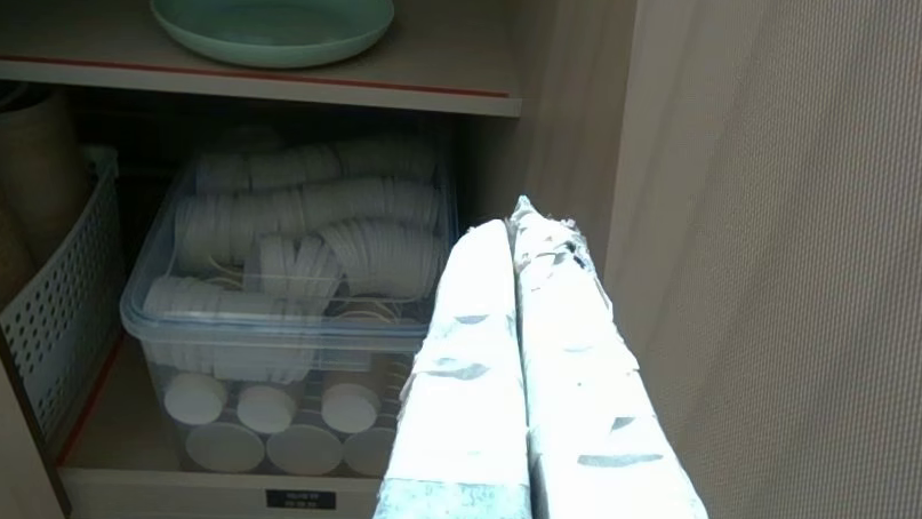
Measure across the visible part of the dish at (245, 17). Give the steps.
Physical size ≈ 19.8 cm
Edge pixels: (153, 17), (393, 17)
Size in pixels = 393 - 153 = 240 px
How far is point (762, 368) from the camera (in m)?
0.23
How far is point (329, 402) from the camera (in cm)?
72.0
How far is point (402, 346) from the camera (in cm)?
65.1
